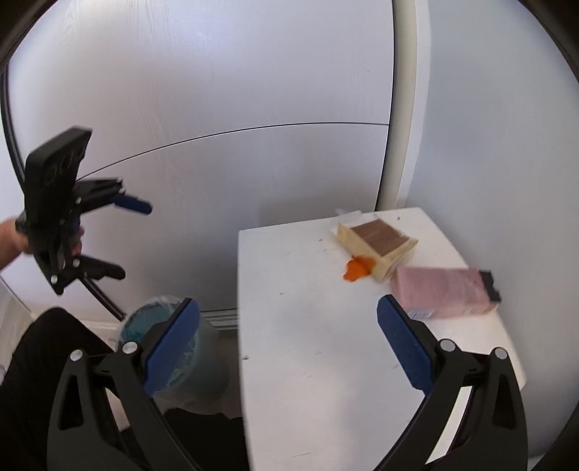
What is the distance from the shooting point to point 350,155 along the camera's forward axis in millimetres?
392

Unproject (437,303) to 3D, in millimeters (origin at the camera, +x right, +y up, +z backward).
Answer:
(183, -73, -218)

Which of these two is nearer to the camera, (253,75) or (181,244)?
(253,75)

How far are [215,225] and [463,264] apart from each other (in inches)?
19.10

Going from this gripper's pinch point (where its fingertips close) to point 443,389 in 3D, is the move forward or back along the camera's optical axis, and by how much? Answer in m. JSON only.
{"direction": "back", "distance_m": 0.085}

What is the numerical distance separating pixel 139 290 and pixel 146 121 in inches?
19.29

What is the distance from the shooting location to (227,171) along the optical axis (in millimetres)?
383

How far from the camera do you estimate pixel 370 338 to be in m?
0.23

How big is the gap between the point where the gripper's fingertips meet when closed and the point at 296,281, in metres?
0.17

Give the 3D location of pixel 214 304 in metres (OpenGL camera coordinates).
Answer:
(-0.223, -0.187, -0.640)

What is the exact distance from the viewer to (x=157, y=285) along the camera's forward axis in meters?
0.56

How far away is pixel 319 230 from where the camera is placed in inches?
14.59

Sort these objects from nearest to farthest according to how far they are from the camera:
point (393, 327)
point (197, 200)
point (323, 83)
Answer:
point (393, 327) → point (323, 83) → point (197, 200)

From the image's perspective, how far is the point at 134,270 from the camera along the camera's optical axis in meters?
0.51

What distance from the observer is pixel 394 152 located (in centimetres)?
38.5

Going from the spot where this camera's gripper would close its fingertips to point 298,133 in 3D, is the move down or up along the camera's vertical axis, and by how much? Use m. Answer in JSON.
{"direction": "up", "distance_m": 0.226}

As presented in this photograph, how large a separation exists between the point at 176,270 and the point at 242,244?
28.2 centimetres

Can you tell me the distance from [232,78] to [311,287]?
1.117 ft

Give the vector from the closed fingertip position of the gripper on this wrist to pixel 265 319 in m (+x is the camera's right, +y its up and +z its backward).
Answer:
(-0.026, -0.056, -0.129)

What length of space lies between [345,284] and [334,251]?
63 mm

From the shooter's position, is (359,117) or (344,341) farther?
(359,117)

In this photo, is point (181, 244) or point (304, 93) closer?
point (304, 93)

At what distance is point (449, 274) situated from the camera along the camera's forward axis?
0.24 m

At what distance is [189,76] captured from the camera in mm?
257

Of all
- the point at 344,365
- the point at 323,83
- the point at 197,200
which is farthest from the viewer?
the point at 197,200

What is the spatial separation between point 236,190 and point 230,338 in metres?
0.56

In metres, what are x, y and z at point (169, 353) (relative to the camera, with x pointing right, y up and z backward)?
(-0.048, -0.045, -0.074)
